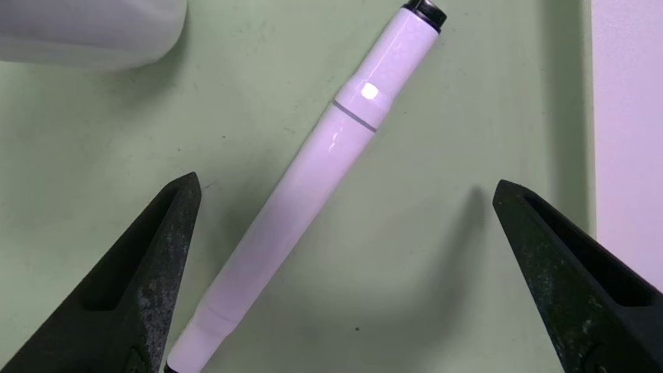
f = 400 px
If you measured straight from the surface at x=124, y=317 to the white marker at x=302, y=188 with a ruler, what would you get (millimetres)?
about 64 millimetres
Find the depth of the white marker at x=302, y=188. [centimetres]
about 12.2 centimetres
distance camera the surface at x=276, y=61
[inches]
about 5.0 inches
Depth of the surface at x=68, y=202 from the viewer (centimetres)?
about 13.8 centimetres
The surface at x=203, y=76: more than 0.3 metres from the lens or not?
no
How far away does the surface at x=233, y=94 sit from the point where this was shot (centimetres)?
about 12.9 centimetres
